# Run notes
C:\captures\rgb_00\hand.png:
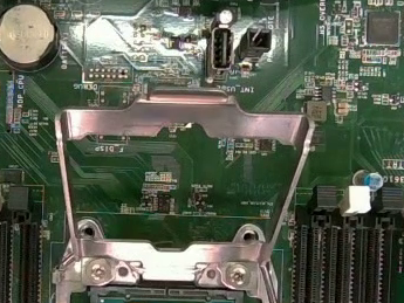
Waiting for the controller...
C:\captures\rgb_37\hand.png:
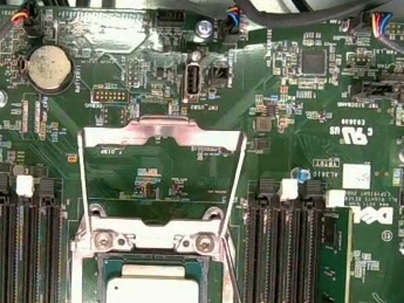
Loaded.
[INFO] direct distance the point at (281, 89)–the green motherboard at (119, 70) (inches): 3.1
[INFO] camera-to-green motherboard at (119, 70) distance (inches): 8.7
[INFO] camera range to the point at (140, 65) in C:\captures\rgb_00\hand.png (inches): 6.5
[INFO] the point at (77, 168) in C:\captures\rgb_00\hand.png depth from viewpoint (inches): 6.2
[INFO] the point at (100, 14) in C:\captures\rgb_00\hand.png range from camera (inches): 6.5
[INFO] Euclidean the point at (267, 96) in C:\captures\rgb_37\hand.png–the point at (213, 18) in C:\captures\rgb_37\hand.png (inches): 1.8
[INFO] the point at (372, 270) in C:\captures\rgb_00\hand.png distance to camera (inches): 6.5
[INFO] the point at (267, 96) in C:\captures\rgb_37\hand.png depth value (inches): 9.1
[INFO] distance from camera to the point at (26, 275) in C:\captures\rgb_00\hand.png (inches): 5.9
